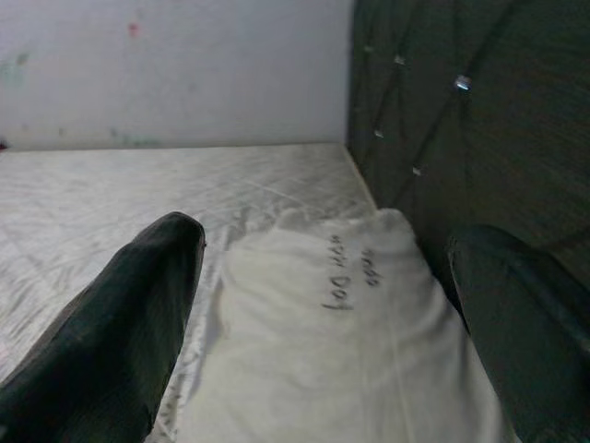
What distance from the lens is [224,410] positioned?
12.95 inches

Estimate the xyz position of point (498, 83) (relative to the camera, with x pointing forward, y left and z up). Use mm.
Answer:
(399, -217, 142)

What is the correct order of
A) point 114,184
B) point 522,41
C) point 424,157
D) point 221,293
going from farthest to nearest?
point 114,184 → point 424,157 → point 221,293 → point 522,41

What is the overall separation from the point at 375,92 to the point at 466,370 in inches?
27.43

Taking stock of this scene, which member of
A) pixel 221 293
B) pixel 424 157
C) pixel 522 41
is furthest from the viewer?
pixel 424 157

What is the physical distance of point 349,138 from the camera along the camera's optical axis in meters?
1.209

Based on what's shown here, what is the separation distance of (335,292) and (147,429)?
0.343m

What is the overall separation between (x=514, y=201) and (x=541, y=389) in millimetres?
356

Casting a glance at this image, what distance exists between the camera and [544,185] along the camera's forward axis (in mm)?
334

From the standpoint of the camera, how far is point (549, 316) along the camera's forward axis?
66 mm

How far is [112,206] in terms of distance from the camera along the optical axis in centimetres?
95.5

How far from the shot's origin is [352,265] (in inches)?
17.53

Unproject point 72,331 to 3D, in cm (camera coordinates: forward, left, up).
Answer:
(5.6, 3.3, -1.7)

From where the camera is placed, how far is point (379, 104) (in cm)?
86.2

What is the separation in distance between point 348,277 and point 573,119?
0.826 ft

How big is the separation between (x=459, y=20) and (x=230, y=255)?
0.452 m

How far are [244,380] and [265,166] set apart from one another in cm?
87.4

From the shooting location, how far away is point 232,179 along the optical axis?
1085 mm

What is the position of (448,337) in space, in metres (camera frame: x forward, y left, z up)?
(0.374, -0.154, -0.120)

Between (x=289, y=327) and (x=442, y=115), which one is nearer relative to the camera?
(x=289, y=327)

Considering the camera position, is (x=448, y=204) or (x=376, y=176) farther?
(x=376, y=176)

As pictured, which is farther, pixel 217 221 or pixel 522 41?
pixel 217 221

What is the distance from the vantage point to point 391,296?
0.408 meters
